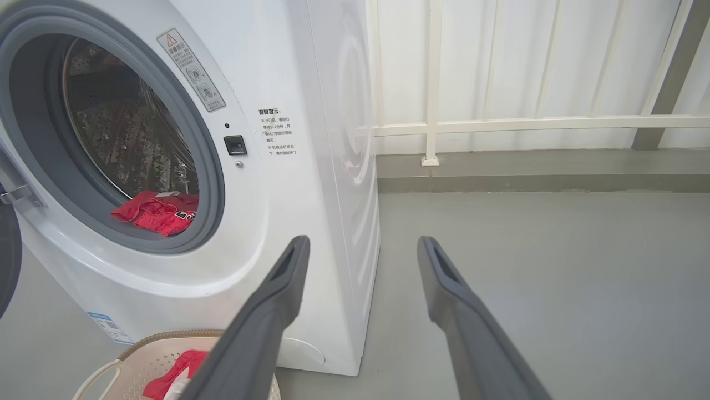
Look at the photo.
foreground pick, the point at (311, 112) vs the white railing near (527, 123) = point at (311, 112)
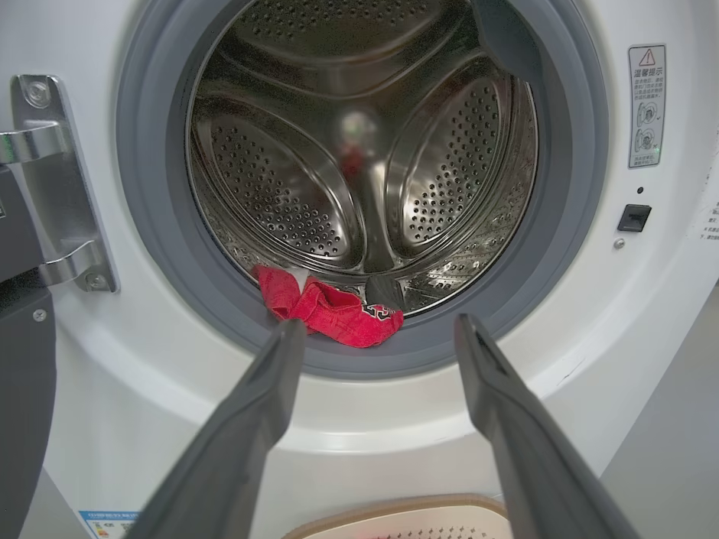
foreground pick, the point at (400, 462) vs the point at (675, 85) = point at (675, 85)
